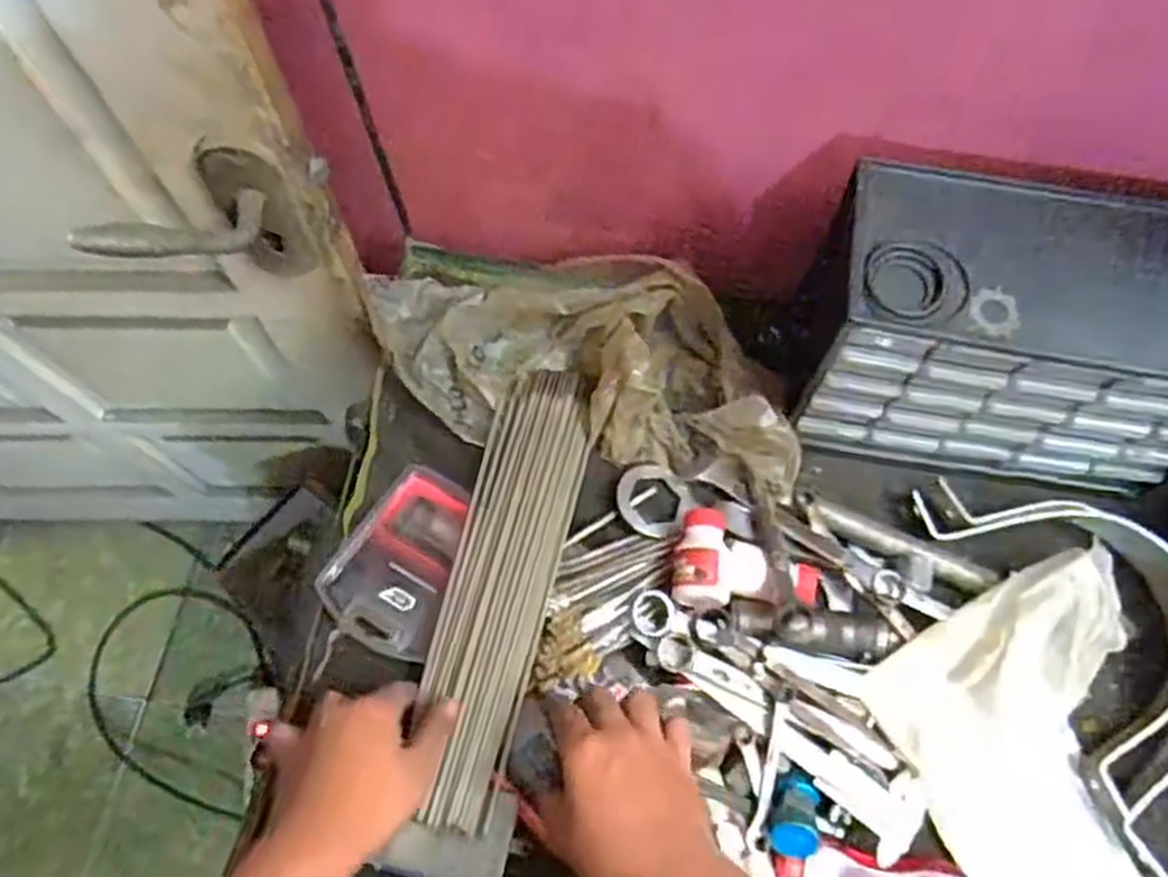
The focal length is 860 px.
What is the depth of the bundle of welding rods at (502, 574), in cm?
63.3
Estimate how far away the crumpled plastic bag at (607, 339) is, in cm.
69.6
